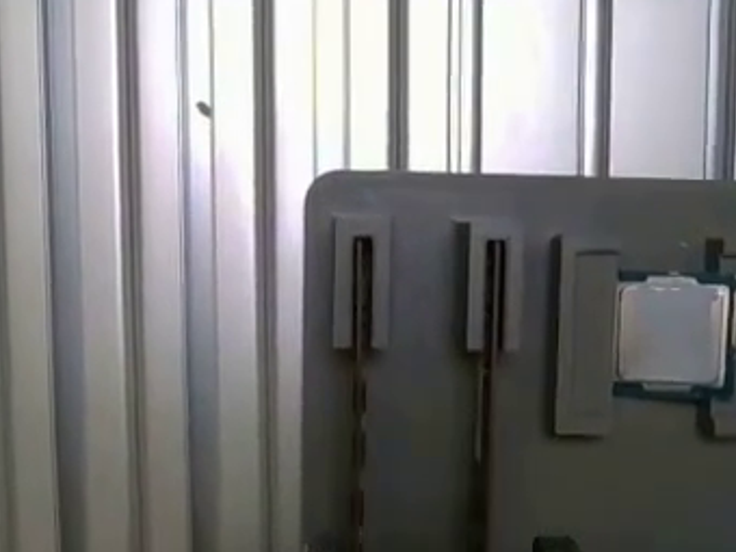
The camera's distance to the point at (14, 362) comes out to 25.6 cm.
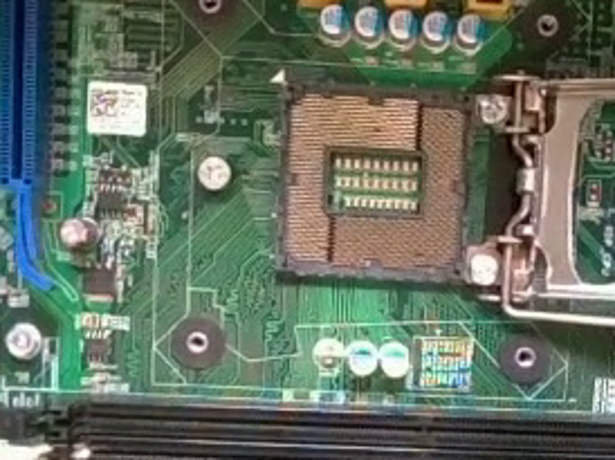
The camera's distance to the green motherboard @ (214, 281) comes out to 20.3 cm.
